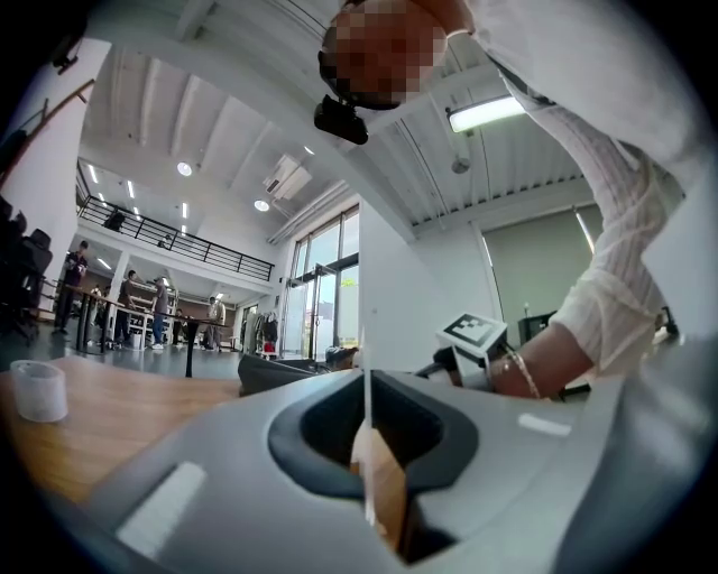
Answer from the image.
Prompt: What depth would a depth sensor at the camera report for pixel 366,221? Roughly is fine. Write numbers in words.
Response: Three hundred eighty-two centimetres

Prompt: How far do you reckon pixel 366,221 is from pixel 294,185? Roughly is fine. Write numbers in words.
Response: Two hundred seventy centimetres

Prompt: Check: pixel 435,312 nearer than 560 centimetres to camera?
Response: Yes

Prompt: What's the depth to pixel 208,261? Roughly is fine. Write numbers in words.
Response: Four hundred thirty-two centimetres

